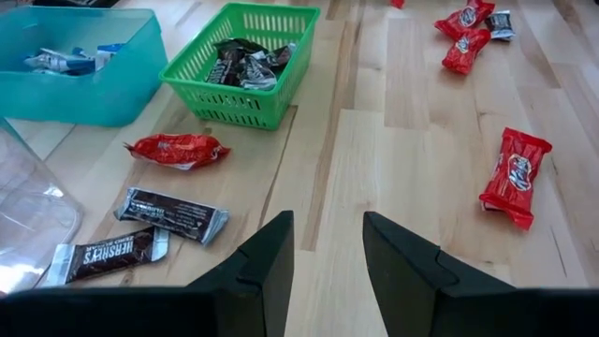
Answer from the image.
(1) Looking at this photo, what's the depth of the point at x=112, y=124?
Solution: 30.9 centimetres.
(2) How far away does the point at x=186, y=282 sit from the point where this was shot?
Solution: The point at x=186, y=282 sits about 21.0 centimetres away.
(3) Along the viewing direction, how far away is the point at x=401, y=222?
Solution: 22.7 centimetres from the camera.
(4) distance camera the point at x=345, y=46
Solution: That's 38.0 centimetres.
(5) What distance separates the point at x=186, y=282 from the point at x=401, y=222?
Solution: Around 16.1 centimetres, point to point.
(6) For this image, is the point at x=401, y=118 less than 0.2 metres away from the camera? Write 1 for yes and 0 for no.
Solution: 0
